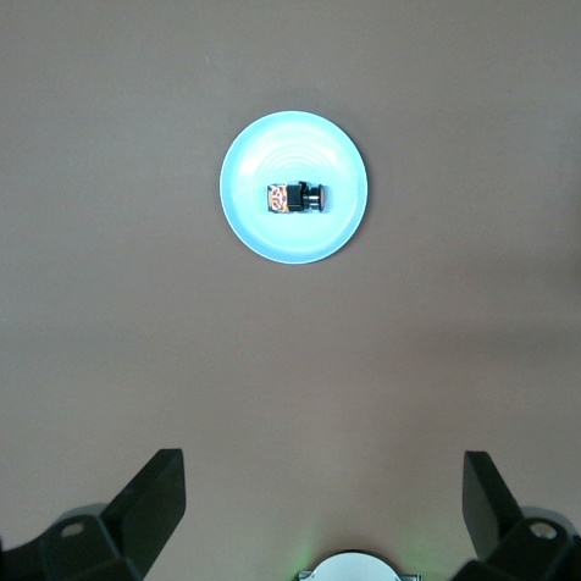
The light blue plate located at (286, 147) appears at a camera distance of 58 cm.
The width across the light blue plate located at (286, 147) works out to 18 cm.
